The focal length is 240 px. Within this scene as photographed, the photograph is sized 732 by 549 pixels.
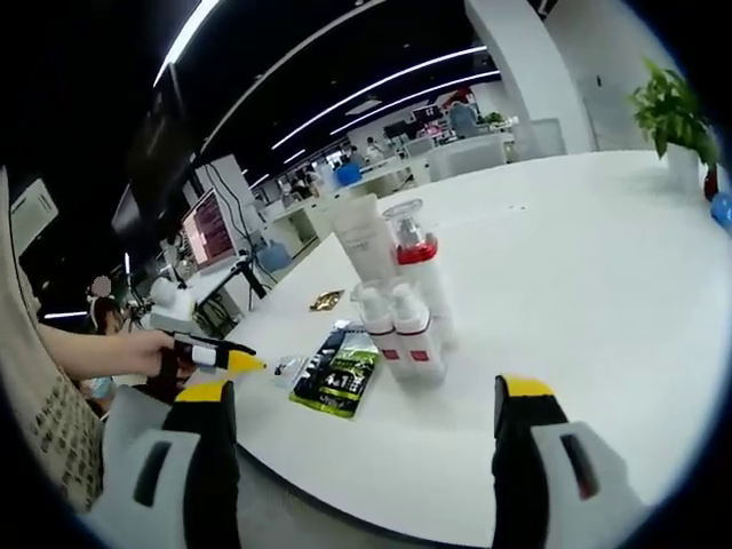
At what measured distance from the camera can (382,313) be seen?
0.20 meters

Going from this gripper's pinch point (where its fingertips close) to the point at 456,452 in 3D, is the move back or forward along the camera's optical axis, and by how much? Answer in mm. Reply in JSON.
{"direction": "forward", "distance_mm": 22}

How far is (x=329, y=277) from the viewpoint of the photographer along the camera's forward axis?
1.924 feet

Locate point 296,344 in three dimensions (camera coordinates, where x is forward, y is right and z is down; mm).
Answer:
(395, -116, 123)

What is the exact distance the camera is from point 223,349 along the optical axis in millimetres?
257

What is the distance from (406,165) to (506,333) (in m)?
2.42

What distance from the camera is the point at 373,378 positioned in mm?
267

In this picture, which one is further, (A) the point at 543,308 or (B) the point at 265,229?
(B) the point at 265,229

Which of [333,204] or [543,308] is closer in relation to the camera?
[543,308]

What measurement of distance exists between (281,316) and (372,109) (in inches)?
218.24

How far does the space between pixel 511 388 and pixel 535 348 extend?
6.32 inches

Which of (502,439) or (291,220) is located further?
(291,220)

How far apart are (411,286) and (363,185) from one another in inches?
114.01

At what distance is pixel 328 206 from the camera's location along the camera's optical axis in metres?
2.75

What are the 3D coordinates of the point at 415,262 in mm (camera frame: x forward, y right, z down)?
(212, 47, -10)

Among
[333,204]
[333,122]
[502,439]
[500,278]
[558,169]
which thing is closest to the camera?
[502,439]

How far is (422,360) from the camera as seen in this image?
8.10 inches

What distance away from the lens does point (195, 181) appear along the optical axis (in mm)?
635

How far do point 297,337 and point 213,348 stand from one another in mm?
180

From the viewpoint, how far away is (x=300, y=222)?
3780 millimetres

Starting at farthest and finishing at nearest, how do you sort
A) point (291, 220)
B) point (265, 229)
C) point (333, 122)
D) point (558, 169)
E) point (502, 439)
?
point (333, 122) → point (291, 220) → point (265, 229) → point (558, 169) → point (502, 439)

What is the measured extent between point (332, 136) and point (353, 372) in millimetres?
5710

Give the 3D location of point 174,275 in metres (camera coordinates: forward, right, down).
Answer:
(1.139, -1.155, 0.007)

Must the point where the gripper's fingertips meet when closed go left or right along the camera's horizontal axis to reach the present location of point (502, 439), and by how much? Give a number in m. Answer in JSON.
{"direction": "right", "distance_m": 0.040}

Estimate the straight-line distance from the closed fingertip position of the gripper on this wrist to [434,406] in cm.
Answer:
11.8

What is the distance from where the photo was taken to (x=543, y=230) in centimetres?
34.9

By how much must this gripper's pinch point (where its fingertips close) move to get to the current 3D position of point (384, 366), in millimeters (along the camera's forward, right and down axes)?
(147, 15, 57)
